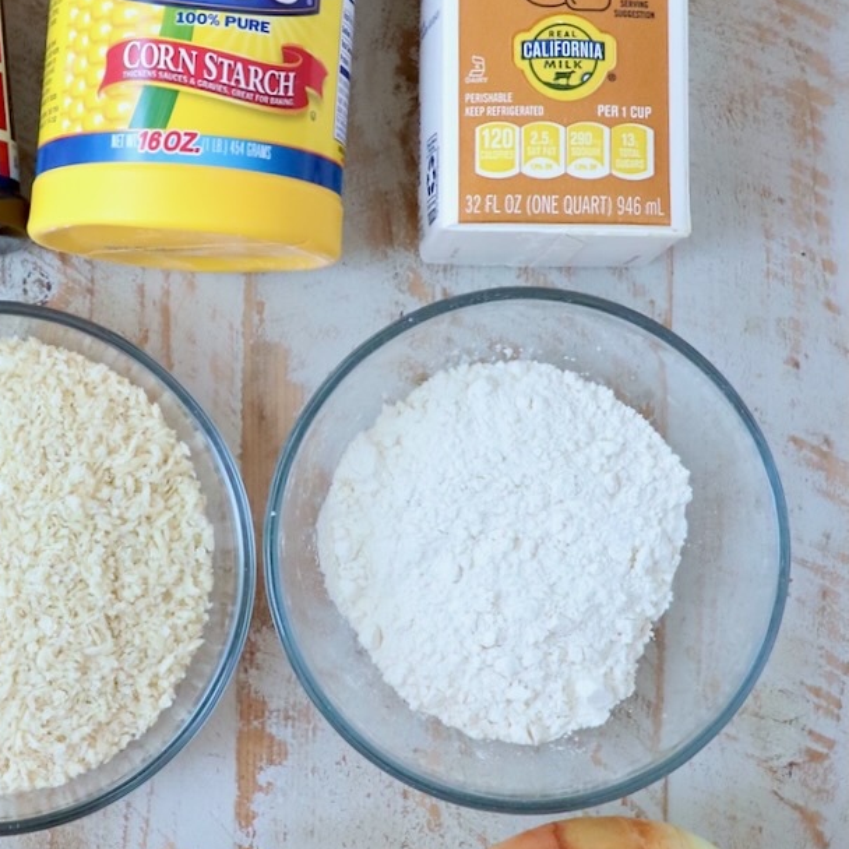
[INFO] measured depth of the bowl of white flour at 525,549: 0.59 meters
[INFO] measured depth of the argo corn starch container at 200,4: 0.56 meters
[INFO] measured depth of the surface at 608,25: 0.58 meters
[INFO] measured depth of the surface at 708,556: 0.62 meters
[INFO] measured depth of the surface at 806,97: 0.64 meters
